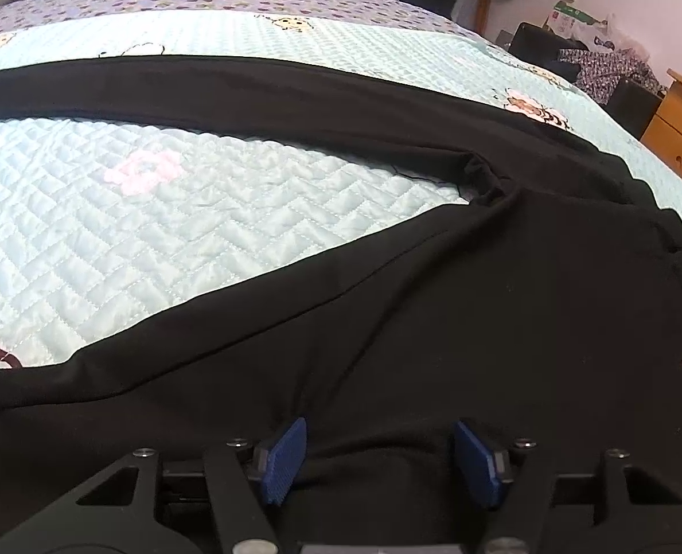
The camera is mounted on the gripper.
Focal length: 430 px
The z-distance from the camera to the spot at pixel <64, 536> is 2 inches.
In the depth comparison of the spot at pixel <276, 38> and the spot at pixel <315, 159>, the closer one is the spot at pixel <315, 159>.
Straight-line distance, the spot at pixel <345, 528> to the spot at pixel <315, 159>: 9 inches.
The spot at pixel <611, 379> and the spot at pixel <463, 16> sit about 110 inches from each other.
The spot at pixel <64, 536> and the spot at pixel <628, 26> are 93 inches apart.
